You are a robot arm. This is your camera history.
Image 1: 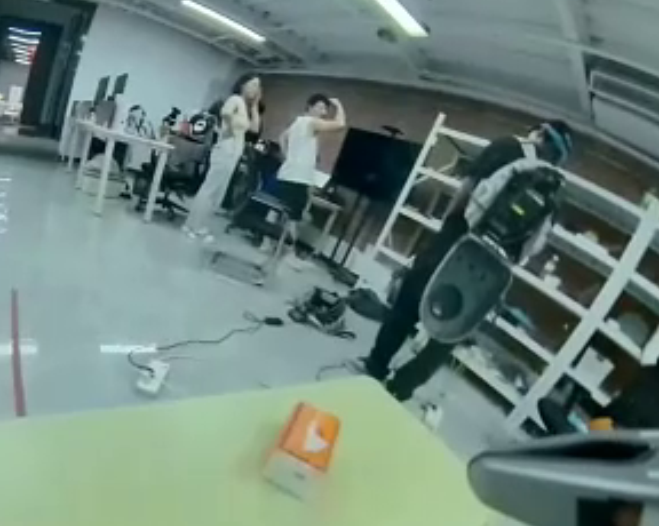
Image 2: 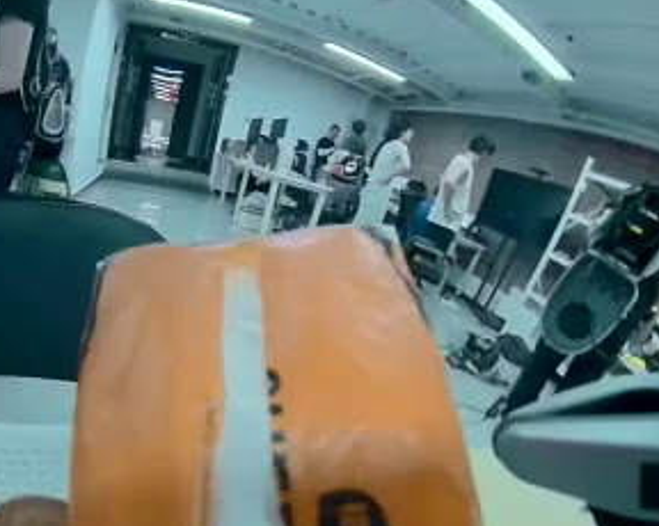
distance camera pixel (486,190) Around 14.2 ft
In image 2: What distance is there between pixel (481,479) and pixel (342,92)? Around 20.9 ft
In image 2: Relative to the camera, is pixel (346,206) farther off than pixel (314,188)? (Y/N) Y
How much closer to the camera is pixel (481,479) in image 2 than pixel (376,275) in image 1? 10.8 ft
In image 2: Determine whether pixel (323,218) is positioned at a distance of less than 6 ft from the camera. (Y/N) N
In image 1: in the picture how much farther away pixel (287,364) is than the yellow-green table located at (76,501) Around 4.6 ft
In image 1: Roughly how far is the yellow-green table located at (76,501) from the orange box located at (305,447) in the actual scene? Around 1.1 ft
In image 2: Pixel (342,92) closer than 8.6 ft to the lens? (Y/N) N
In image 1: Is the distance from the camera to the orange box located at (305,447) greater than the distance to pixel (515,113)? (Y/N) N
